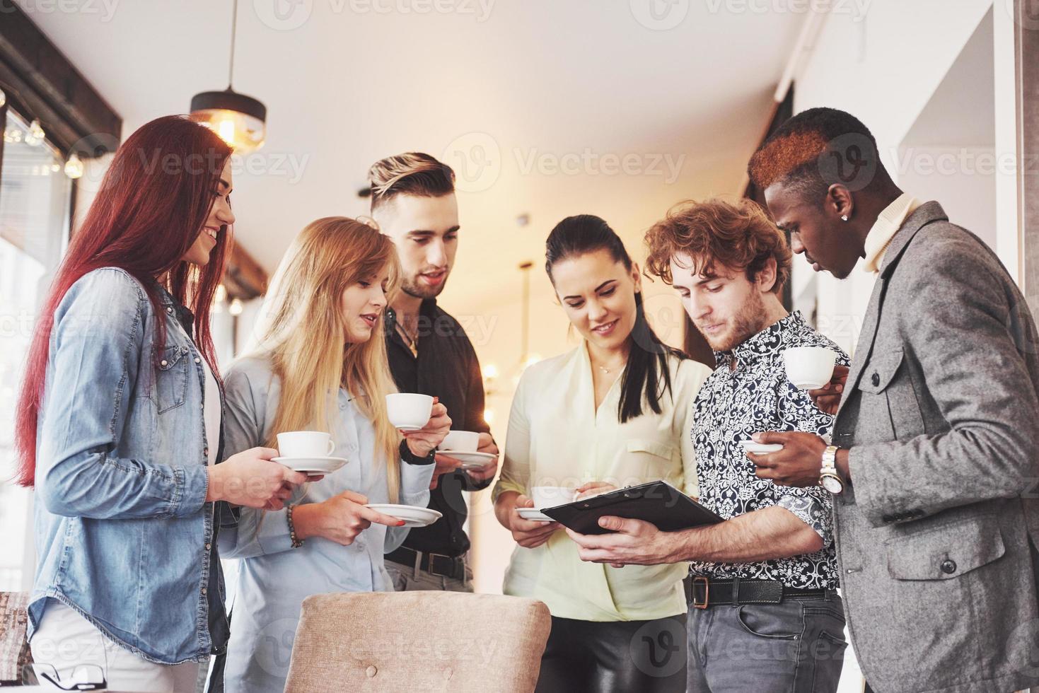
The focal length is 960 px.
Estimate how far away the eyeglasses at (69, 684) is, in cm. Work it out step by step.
Edges: (33, 675), (105, 676)
Actual span ~ 11.0 cm
Span in the image = sqrt((105 - 33)**2 + (676 - 675)**2) = 72 px
Distance from the camera = focal length * actual span / span in the image = 960 * 11.0 / 72 = 146.7 cm
